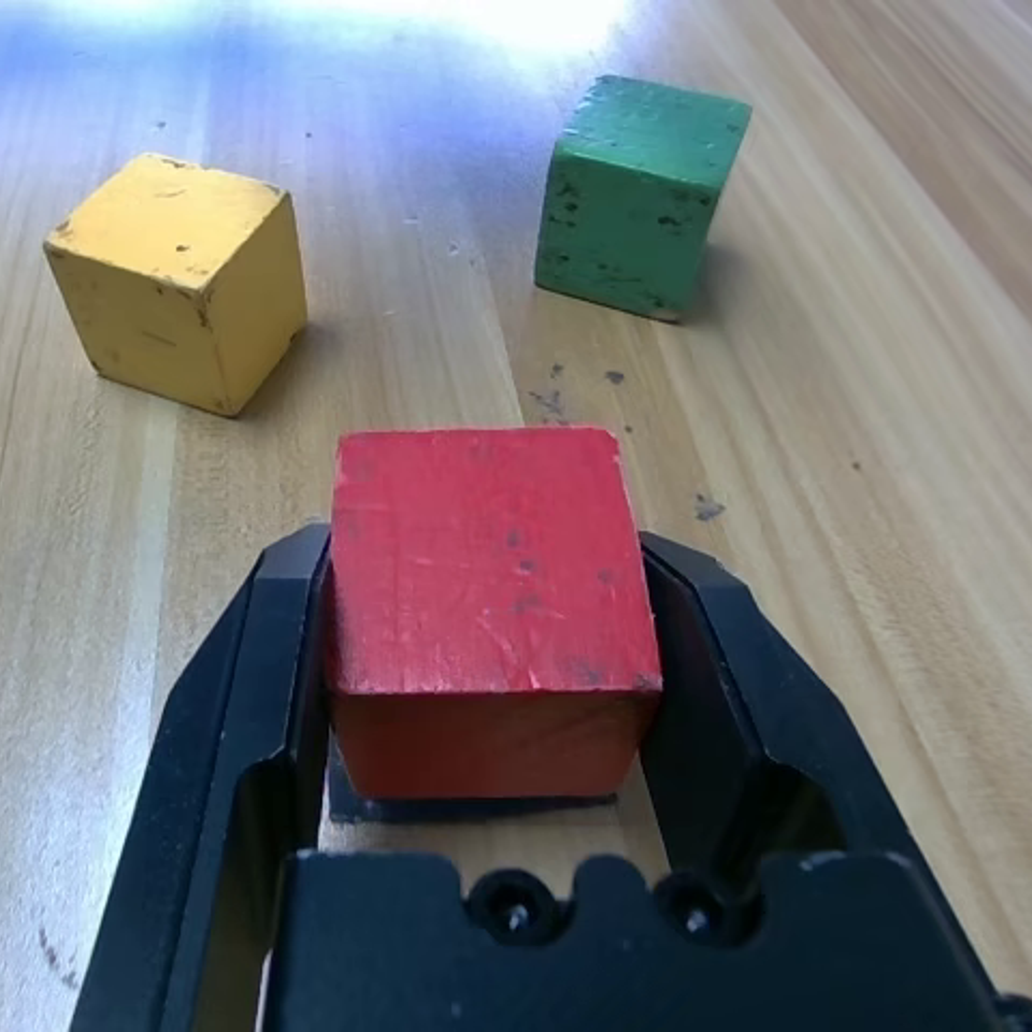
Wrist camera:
Find the distance between the small matte yellow cube at (x=175, y=263) and the camera. Report lengths in meters. Round it.
Answer: Approx. 0.17 m.
How long does the green block at (x=643, y=151) measure from end to end? Report lengths in meters. Round it.
Answer: Approx. 0.06 m.
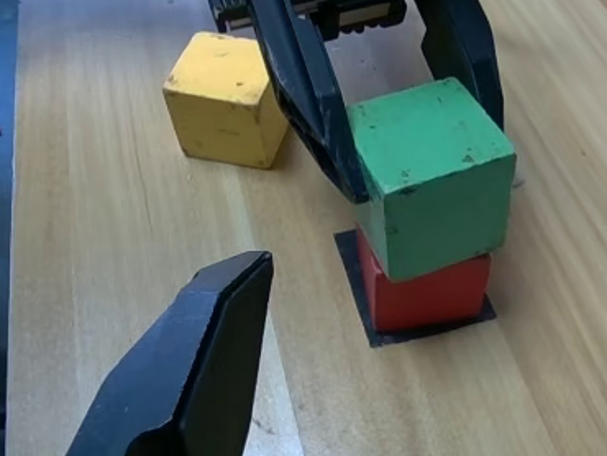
Find the distance between the red block at (x=440, y=296) and the camera. Report lengths in meters. Round it.
Answer: Approx. 0.22 m.
